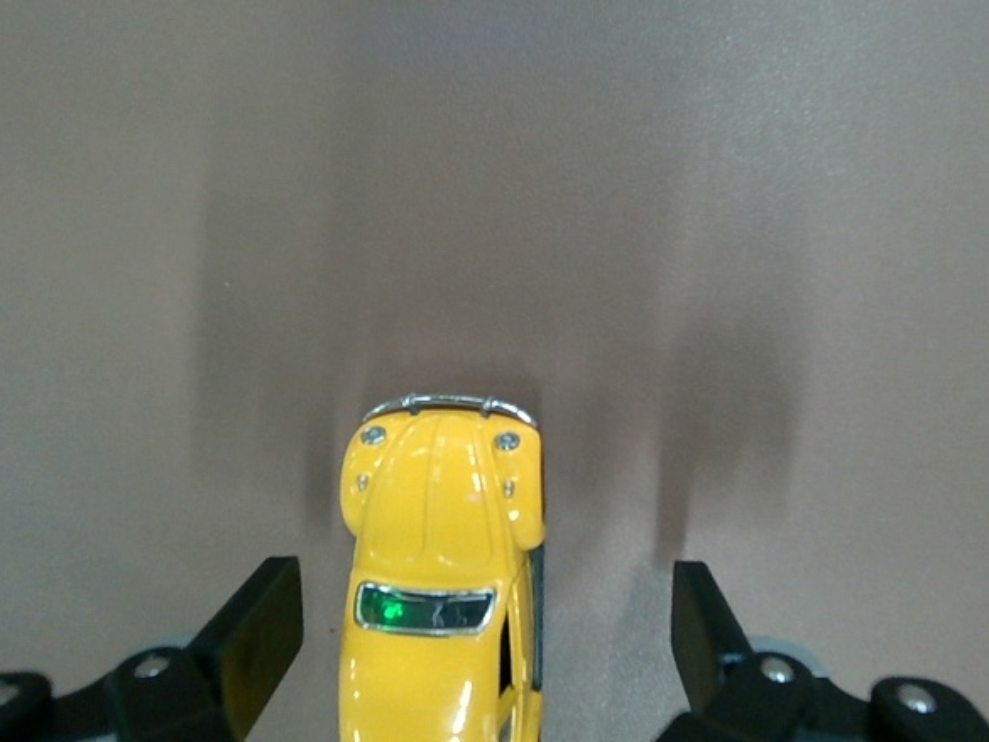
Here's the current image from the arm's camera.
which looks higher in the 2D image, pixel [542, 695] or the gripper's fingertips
In the 2D image, the gripper's fingertips appear higher than pixel [542, 695].
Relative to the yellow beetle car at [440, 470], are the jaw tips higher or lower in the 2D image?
In the 2D image, the jaw tips appear lower than the yellow beetle car at [440, 470].
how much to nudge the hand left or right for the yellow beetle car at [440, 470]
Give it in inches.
It's 0.4 inches left.
